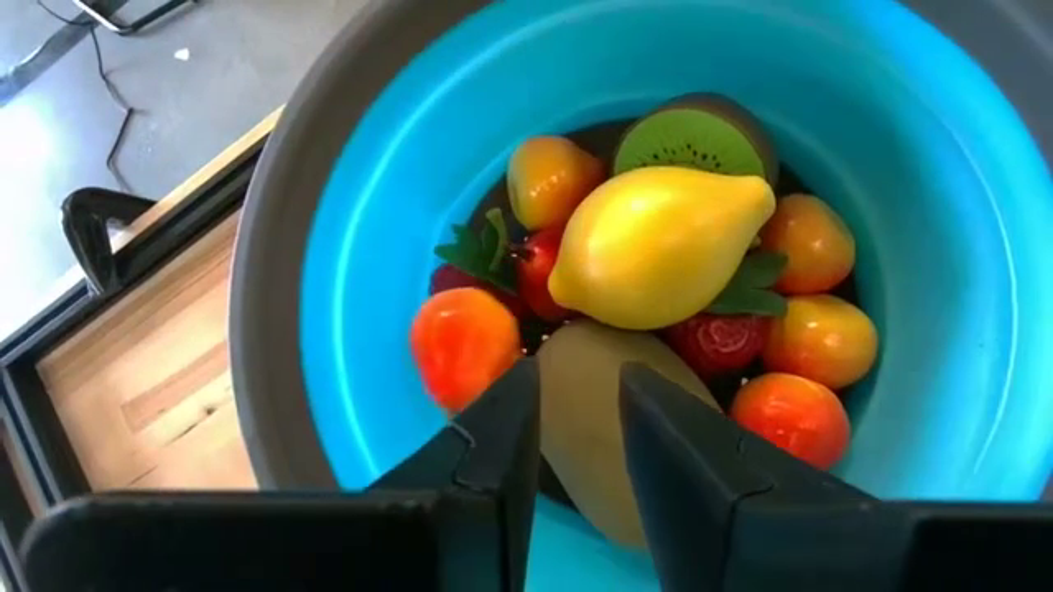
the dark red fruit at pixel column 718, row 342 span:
1.1 in
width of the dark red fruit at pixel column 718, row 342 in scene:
0.7 in
